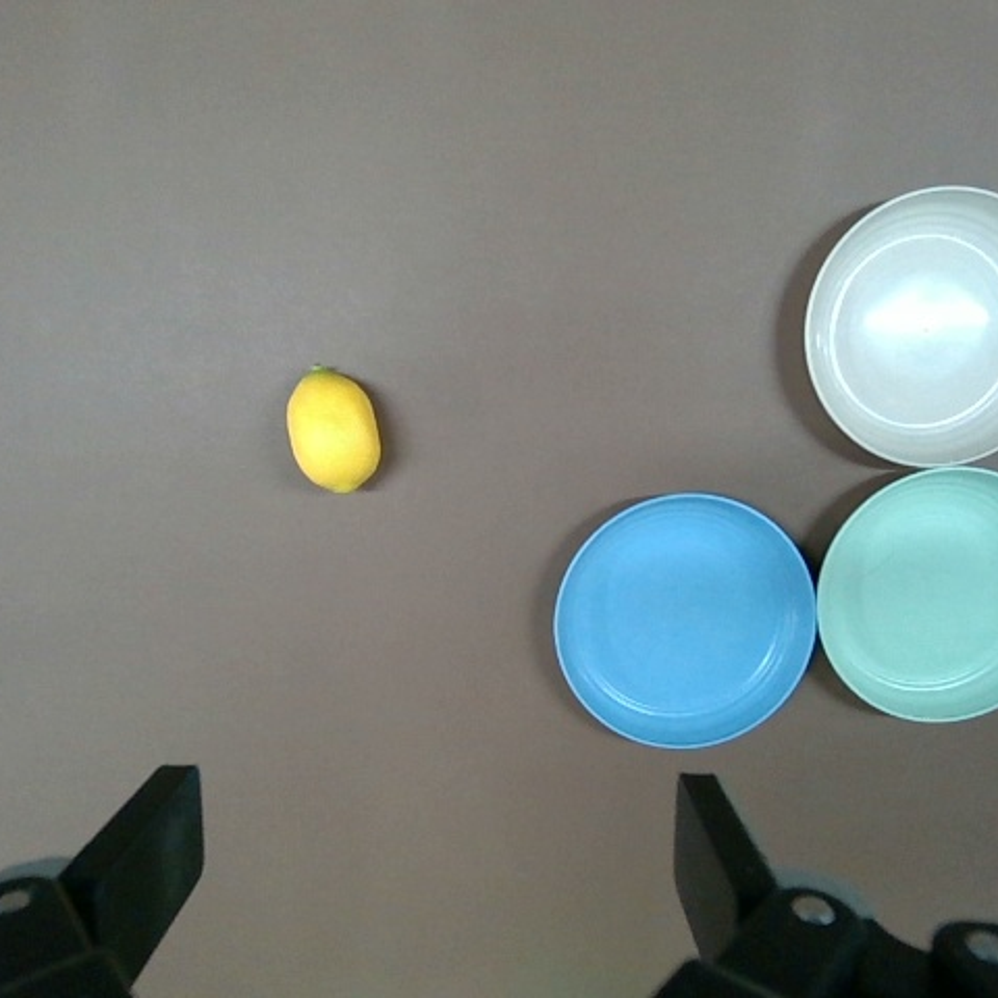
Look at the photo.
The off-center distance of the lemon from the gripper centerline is ten centimetres to the left.
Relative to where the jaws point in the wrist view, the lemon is nine centimetres up.
